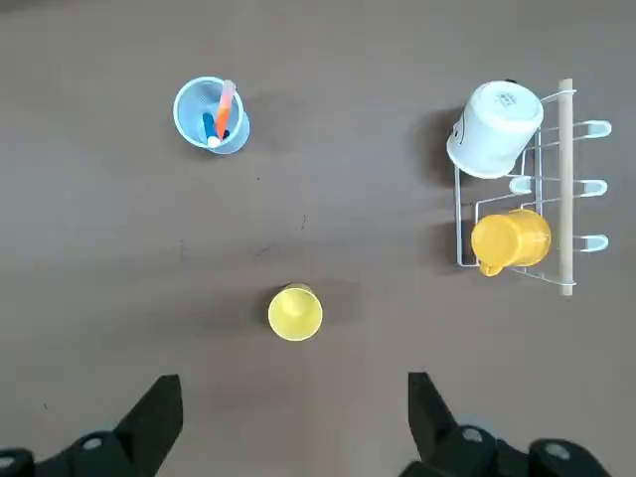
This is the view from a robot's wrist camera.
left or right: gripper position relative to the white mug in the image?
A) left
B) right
A
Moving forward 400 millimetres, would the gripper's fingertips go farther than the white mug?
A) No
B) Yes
B
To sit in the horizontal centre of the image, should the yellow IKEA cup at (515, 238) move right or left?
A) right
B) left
B
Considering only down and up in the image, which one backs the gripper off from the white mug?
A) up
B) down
B
